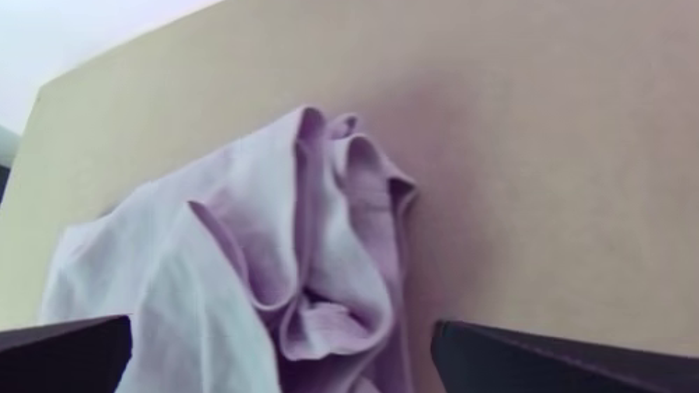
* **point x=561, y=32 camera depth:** 8.5 in
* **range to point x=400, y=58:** 10.5 in
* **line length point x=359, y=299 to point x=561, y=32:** 6.4 in
